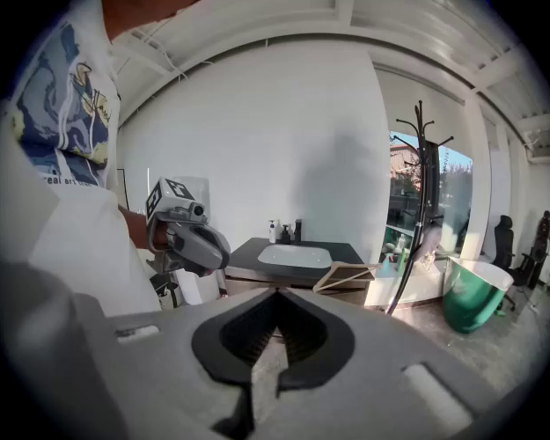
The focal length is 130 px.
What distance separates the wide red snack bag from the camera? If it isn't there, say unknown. unknown
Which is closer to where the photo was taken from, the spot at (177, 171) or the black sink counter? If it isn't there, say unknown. The closer one is the black sink counter.
